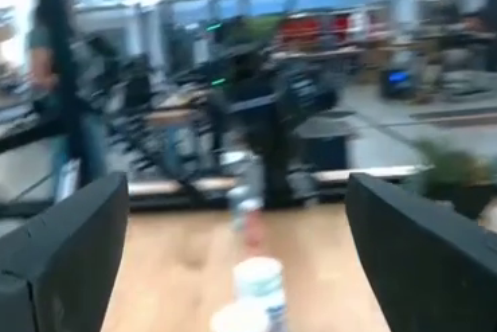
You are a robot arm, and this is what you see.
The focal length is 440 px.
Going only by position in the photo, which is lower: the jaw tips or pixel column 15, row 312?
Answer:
Pixel column 15, row 312
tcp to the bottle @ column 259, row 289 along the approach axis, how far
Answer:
8 inches
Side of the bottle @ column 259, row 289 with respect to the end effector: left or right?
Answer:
Right
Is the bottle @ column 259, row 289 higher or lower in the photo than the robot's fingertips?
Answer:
Lower
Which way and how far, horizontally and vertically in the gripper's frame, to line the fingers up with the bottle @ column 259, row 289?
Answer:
Right by 2 inches, then down by 9 inches
